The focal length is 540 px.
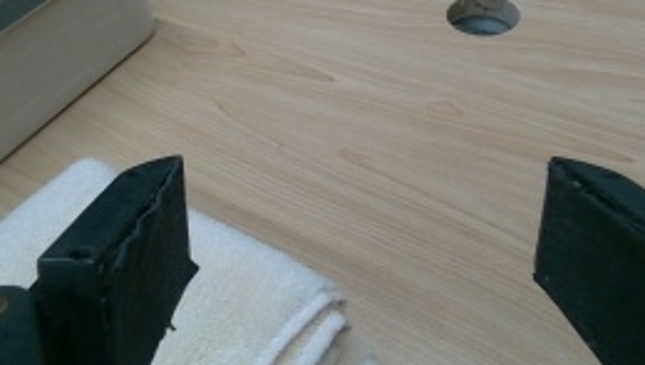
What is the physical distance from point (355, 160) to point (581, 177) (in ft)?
0.705

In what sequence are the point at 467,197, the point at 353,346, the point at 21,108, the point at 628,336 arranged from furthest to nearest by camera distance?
the point at 21,108
the point at 467,197
the point at 353,346
the point at 628,336

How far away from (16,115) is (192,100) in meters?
0.105

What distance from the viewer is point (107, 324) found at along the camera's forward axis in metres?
0.067

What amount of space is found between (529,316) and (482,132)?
0.360ft

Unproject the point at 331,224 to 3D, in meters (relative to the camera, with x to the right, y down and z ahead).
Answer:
(0.004, 0.021, 0.274)

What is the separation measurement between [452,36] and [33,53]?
26.4 cm

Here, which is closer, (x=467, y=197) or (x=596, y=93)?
(x=467, y=197)

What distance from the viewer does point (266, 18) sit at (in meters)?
0.397

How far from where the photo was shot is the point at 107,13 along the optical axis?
13.68 inches

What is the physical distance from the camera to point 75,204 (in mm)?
223

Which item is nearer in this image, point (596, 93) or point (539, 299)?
point (539, 299)

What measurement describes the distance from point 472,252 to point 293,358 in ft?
0.364

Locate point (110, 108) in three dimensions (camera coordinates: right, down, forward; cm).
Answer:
(-14.0, -4.9, 35.1)

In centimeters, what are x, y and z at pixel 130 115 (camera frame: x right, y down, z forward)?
(-12.4, -4.3, 34.4)

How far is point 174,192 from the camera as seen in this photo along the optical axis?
0.297ft

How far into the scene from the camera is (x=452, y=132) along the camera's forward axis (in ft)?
1.000

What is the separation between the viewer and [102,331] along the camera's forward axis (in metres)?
0.067

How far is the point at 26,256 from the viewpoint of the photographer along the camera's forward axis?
0.212 metres

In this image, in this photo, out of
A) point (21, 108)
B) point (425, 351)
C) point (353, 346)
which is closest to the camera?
point (353, 346)

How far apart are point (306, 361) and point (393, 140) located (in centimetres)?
15.7

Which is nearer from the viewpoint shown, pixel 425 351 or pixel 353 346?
pixel 353 346

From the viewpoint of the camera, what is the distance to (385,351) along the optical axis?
231 millimetres
